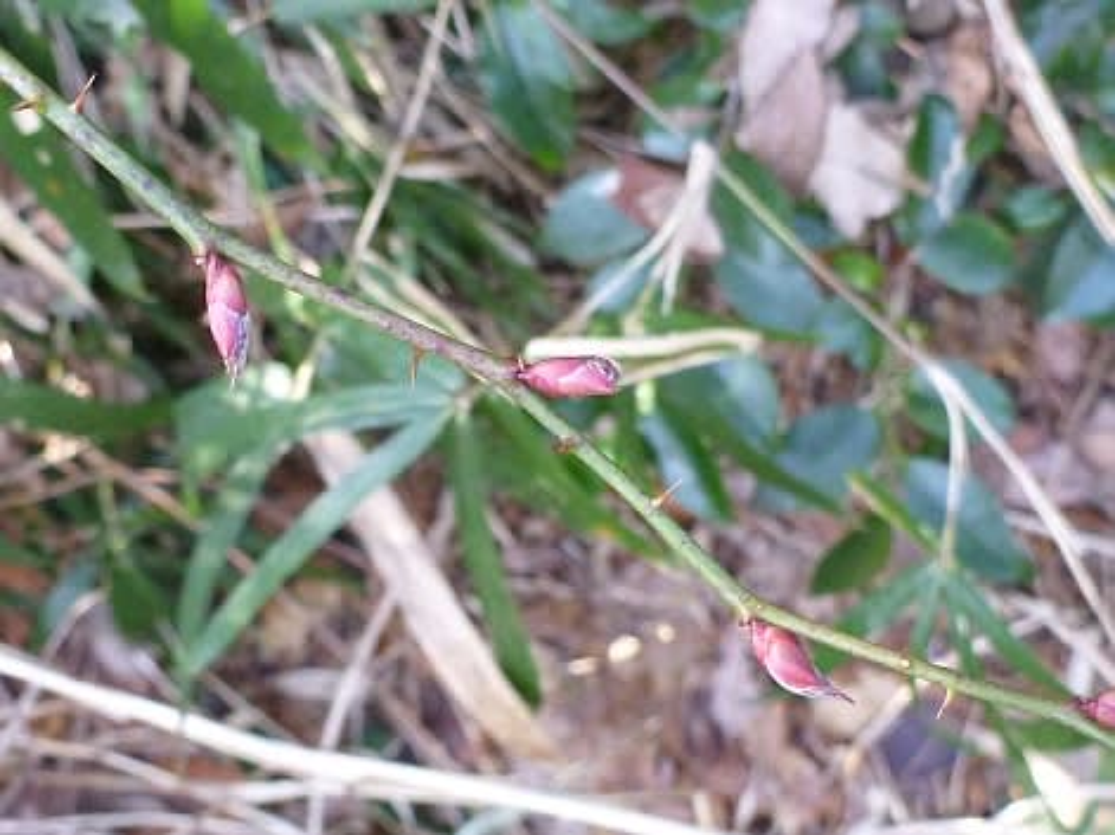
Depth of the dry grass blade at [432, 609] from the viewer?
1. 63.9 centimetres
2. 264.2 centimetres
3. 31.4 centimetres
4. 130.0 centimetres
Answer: 3.
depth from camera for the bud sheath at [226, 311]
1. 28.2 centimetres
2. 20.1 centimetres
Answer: 2.
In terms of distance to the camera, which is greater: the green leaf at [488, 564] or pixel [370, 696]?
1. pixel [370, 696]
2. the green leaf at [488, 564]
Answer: 1.
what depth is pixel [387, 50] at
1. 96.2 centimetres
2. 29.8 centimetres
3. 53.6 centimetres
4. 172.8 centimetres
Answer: 2.
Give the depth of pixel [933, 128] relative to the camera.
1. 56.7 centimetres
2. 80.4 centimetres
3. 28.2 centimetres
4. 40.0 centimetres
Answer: 3.
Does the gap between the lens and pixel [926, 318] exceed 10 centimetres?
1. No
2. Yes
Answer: 2.
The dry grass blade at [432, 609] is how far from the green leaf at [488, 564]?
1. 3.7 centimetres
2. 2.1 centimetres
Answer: 1.
